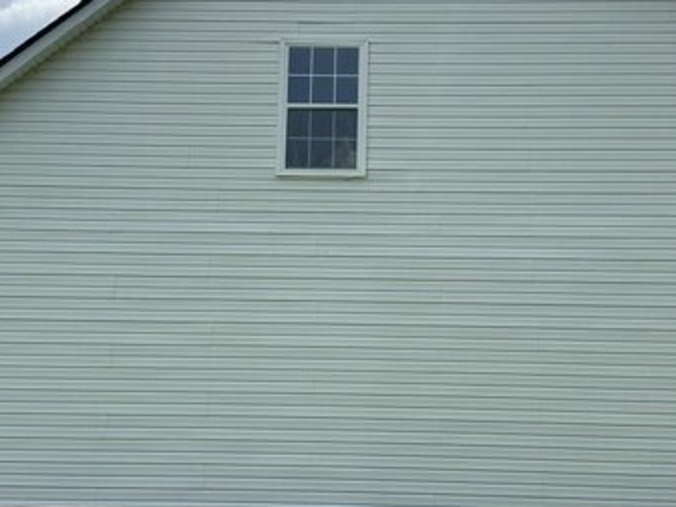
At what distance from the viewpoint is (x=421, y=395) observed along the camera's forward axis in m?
9.11

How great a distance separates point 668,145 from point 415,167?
2.69m

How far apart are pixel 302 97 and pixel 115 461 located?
4384 mm

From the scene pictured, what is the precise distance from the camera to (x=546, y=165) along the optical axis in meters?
9.45

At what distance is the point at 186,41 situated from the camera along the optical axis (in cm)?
994

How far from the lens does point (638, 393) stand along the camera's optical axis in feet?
29.4

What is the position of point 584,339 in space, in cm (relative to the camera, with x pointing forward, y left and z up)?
(911, -255, -88)

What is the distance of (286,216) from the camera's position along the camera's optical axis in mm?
9500

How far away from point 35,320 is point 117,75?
2.84m

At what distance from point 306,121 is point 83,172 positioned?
250 cm

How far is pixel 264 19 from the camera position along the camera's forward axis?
32.6ft

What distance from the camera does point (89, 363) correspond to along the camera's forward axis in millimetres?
9363

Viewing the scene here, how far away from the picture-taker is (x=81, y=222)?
9603 millimetres

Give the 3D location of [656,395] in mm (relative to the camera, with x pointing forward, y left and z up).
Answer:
(8946, -3243, -1443)

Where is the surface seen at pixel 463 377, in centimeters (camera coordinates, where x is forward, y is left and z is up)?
(912, -130, -128)

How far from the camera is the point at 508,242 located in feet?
30.6

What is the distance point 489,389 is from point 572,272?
1500 mm

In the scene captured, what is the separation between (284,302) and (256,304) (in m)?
0.30
